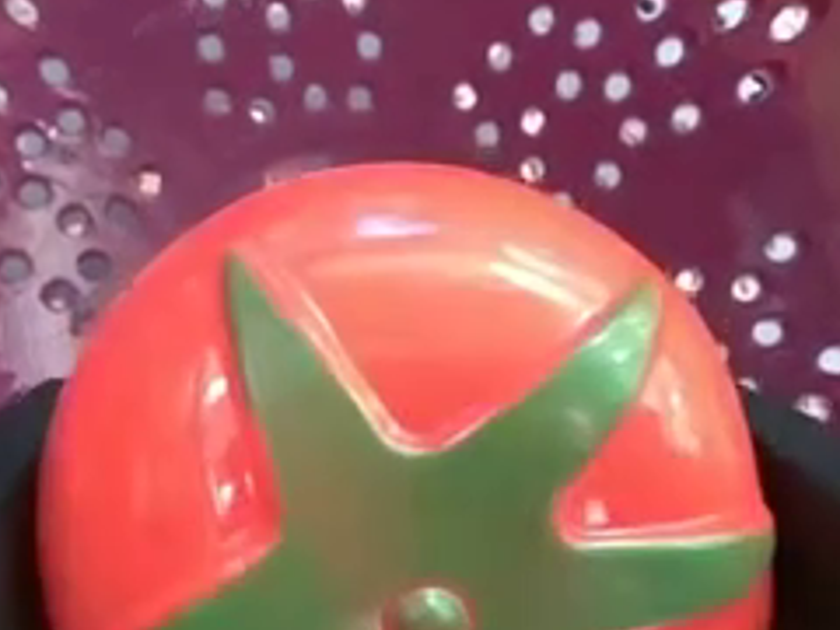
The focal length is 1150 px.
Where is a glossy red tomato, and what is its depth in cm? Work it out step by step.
Location: (407, 526)
Endpoints: (43, 521), (768, 521)
Span in the image = 768 − 43 = 725 px
Actual span ≈ 5.2 cm
Distance from the camera = focal length × actual span / span in the image = 1150 × 5.2 / 725 = 8.2 cm
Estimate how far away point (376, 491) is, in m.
0.078
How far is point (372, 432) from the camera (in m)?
0.078
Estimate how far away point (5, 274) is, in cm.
14.3
